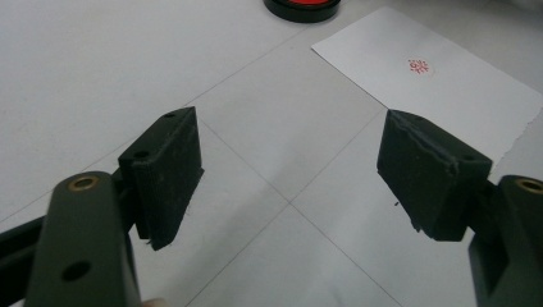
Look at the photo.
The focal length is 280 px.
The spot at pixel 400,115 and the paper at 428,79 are 0.13 meters apart.
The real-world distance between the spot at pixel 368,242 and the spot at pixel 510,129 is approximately 0.14 meters.
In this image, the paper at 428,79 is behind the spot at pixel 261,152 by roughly 0.04 meters.
